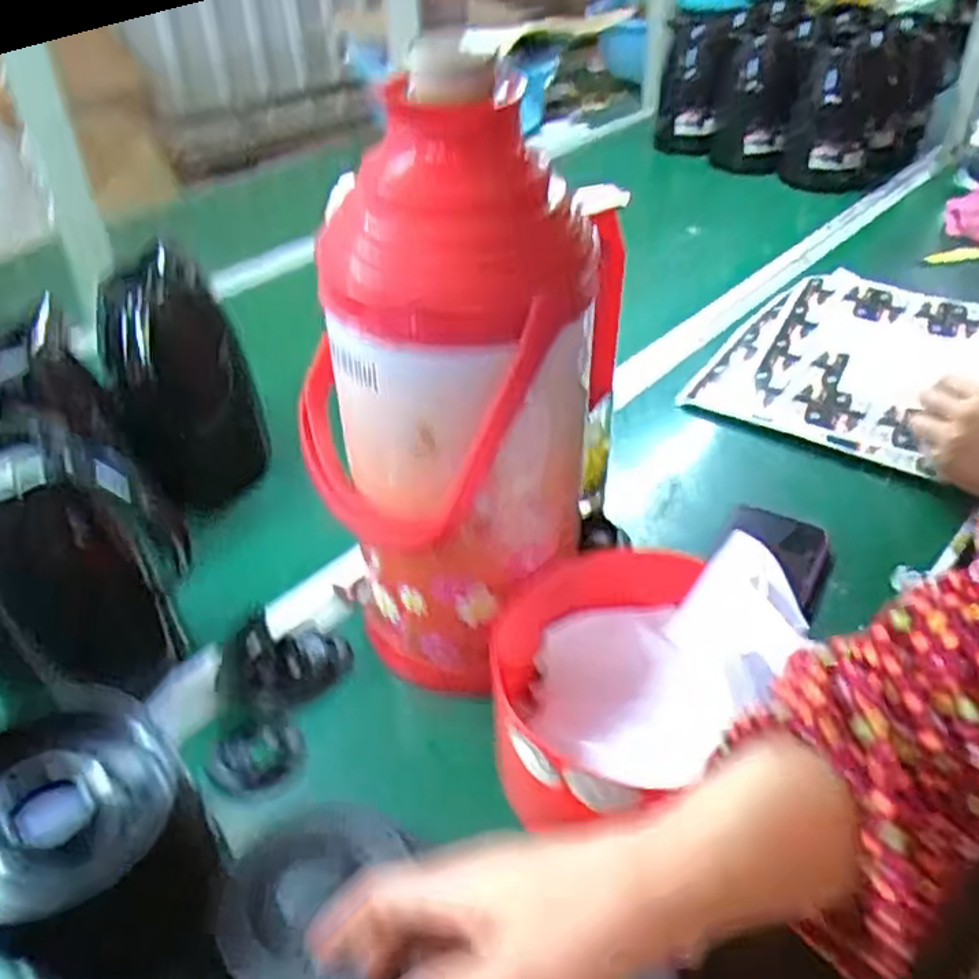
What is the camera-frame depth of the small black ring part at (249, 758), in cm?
56.8
